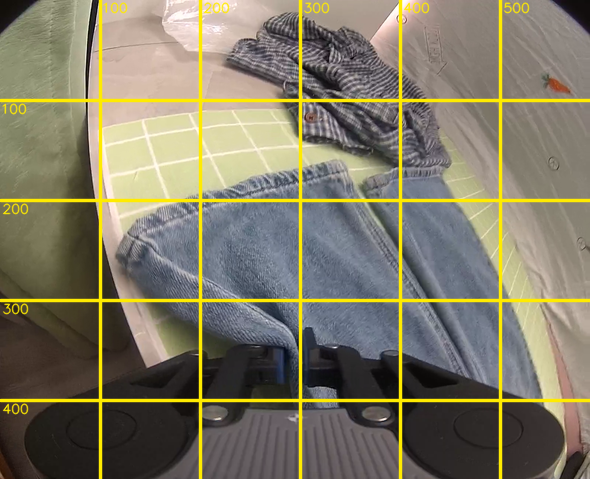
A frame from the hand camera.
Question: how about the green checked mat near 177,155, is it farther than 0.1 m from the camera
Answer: yes

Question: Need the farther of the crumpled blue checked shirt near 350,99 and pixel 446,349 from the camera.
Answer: the crumpled blue checked shirt near 350,99

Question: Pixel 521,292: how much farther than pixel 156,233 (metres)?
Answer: 0.273 m

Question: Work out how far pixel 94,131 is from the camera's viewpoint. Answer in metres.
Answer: 0.173 m

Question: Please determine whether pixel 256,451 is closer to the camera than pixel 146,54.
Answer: yes

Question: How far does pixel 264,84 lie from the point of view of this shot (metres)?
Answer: 0.295 m

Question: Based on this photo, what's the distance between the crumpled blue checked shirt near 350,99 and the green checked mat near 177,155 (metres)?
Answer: 0.224 m

